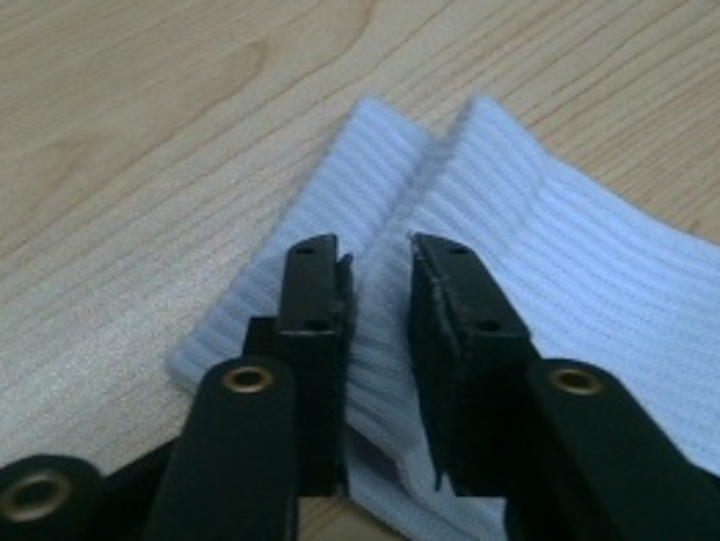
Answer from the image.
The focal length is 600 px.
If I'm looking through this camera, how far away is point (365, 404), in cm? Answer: 9.0 cm.
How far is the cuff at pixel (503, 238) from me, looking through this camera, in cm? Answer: 10.7 cm.
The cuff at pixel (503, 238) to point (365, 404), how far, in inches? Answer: 1.5 in.
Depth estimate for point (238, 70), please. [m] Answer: 0.140 m.
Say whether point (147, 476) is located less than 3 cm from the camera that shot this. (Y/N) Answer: N.
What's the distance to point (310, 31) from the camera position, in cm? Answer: 14.7 cm.
